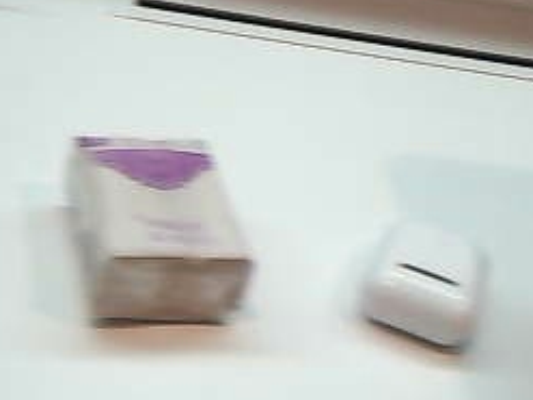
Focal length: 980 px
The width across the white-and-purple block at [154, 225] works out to 0.057 metres.
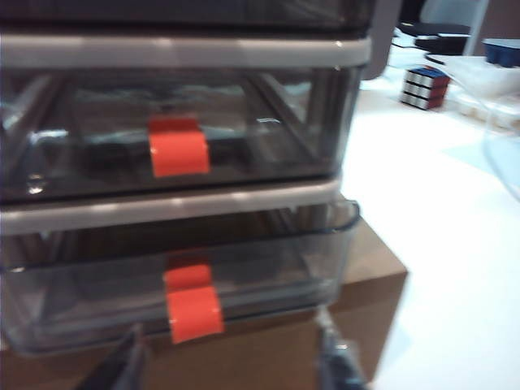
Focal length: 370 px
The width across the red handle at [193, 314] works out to 0.018 metres.
